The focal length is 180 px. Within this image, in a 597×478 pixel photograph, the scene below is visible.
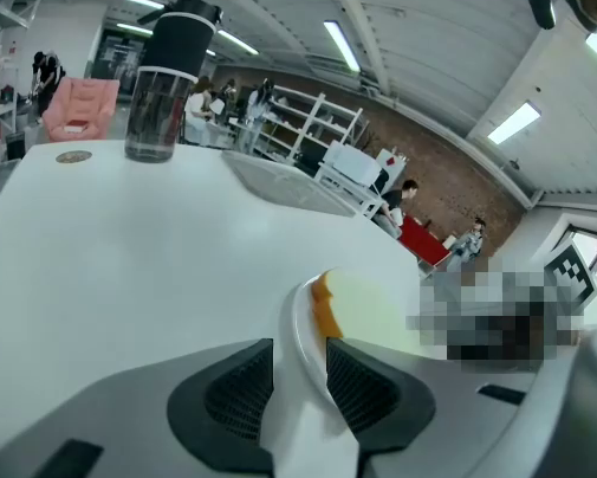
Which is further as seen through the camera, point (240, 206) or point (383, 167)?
point (383, 167)

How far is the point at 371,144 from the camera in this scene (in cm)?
389.4

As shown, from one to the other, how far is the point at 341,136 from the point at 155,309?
503.0cm

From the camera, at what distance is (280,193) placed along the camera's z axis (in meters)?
0.37

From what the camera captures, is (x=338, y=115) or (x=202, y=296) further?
(x=338, y=115)

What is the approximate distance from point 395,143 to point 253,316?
15.607 ft

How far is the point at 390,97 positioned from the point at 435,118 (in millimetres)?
1139

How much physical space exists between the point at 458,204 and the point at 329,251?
179.72 inches

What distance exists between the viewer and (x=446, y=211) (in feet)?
10.91

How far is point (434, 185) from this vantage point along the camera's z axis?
338.0cm

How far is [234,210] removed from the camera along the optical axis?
0.24 m

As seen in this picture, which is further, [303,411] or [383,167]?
[383,167]

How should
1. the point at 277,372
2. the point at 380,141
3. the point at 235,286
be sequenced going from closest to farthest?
the point at 277,372 → the point at 235,286 → the point at 380,141

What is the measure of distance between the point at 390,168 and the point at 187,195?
12.742 feet

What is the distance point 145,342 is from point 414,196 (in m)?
4.59

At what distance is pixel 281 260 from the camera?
0.20 m

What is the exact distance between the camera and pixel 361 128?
3944mm

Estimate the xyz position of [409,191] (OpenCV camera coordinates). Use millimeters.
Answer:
(1887, -847, 2763)

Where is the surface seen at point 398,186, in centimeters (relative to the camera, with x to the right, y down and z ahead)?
(228.1, -123.5, 375.4)

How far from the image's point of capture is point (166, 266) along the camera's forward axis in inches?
4.77

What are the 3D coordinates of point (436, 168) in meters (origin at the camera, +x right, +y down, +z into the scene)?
(3.018, -1.607, 3.291)

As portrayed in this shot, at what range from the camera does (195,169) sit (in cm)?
27.9

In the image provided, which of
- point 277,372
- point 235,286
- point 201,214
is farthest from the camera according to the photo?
point 201,214
